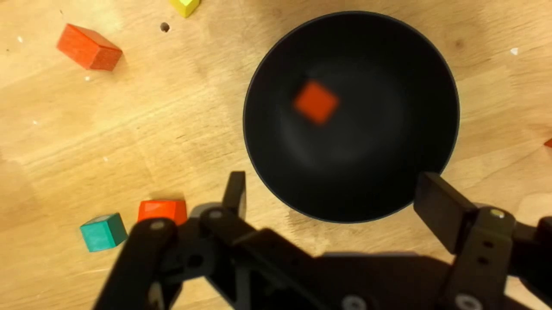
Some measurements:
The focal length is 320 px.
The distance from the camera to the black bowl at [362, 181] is 307mm.
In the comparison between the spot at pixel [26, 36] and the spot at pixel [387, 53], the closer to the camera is the spot at pixel [387, 53].
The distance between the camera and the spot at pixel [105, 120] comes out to 346mm.
